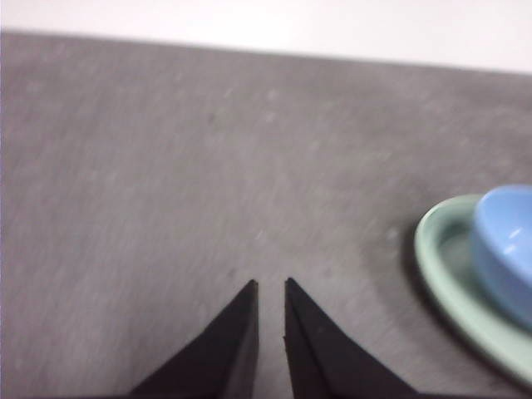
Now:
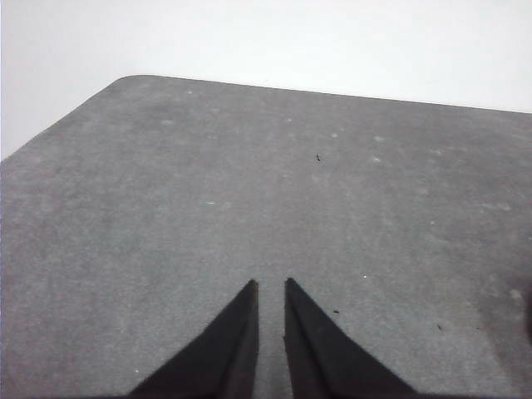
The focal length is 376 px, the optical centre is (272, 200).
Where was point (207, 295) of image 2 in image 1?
[95, 277]
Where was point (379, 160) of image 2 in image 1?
[272, 118]
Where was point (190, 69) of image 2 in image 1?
[58, 21]
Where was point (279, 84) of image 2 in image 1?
[165, 37]
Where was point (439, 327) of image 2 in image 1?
[326, 273]
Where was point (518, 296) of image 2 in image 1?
[393, 235]
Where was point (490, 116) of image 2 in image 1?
[373, 68]
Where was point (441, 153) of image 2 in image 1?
[330, 107]
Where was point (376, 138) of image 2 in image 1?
[268, 94]
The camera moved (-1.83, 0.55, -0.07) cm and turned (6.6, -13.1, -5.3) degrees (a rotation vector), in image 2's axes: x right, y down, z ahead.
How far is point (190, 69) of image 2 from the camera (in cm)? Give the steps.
Match in image 1: (58, 21)
Lens distortion: small
Corrected for the turn = (58, 21) rotated by (-6.6, 13.1, 5.3) degrees = (180, 72)
Shift in x = 180 - 190 = -10 px
Pixels from centre = 180 - 272 = -92 px
Depth = (focal length · move right - pixels from centre · move ahead) / shift = (376 · (-1.83) - (-92) · (-0.07)) / (-10) = (-688.08 - 6.44) / (-10) = -694.52 / (-10) = 69.5 cm
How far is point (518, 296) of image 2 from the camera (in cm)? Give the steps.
Match in image 1: (393, 235)
Lens distortion: small
Corrected for the turn = (393, 235) rotated by (-6.6, 13.1, 5.3) degrees = (495, 303)
Shift in x = 495 - 518 = -23 px
Pixels from centre = 495 - 272 = 223 px
Depth = (focal length · move right - pixels from centre · move ahead) / shift = (376 · (-1.83) - 223 · (-0.07)) / (-23) = (-688.08 - (-15.61)) / (-23) = -672.47 / (-23) = 29.2 cm
